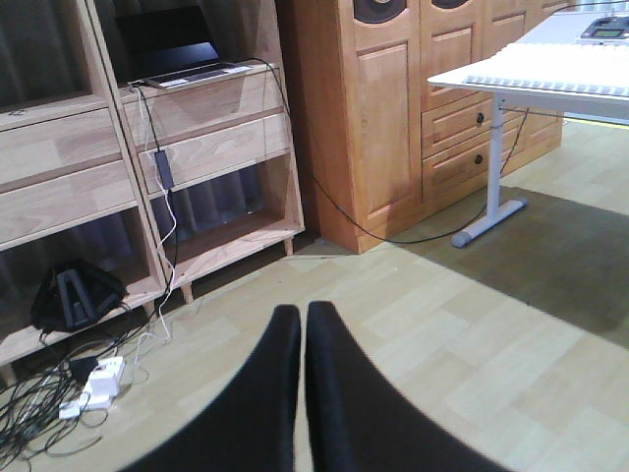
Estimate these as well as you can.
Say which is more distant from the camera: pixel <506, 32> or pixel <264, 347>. pixel <506, 32>
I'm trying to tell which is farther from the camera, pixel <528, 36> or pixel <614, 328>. pixel <528, 36>
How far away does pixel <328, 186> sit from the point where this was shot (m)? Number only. 1.95
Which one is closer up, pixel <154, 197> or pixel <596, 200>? pixel <154, 197>
